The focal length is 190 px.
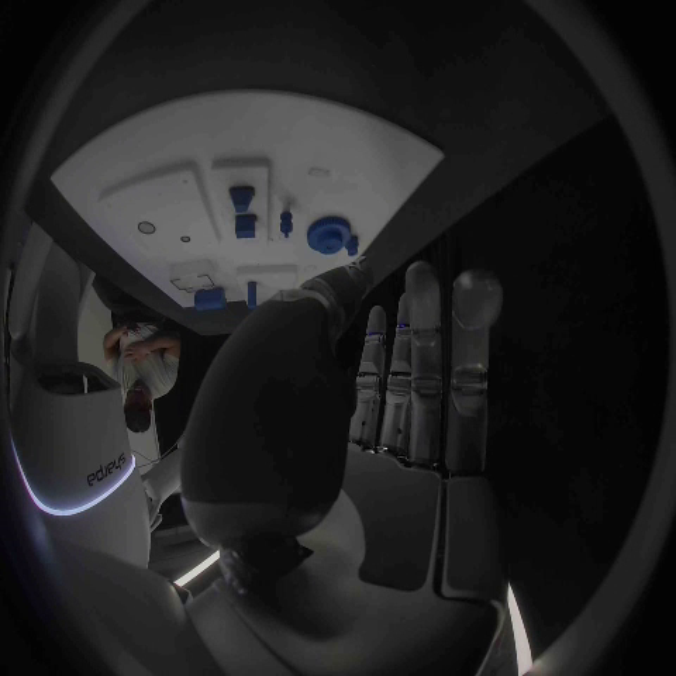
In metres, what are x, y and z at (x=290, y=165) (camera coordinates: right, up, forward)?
(-0.045, 0.126, 0.143)

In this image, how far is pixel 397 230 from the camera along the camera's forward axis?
0.858 ft

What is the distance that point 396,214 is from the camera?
227 mm

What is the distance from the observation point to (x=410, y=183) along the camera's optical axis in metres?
0.175

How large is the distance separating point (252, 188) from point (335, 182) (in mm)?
82

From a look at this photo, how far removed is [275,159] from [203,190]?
0.075 meters

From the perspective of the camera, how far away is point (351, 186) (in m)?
0.178

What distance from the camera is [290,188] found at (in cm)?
16.8

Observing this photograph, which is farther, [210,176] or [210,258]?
[210,258]

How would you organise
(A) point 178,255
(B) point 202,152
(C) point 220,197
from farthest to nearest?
(A) point 178,255
(C) point 220,197
(B) point 202,152

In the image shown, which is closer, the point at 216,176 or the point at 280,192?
the point at 216,176

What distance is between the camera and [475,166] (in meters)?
0.151

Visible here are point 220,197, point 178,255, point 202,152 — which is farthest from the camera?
point 178,255

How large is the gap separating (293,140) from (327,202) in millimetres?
78

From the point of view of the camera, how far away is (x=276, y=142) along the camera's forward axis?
0.120 m

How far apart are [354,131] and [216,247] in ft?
0.694

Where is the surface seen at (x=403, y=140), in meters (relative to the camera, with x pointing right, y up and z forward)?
(0.055, 0.141, 0.129)

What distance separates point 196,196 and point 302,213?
0.117 m

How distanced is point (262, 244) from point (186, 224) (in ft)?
0.340

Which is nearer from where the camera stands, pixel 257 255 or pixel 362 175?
pixel 362 175

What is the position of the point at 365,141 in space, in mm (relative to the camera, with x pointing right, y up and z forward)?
(21, 136, 130)

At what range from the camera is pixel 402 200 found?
0.653ft

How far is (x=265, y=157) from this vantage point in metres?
0.129
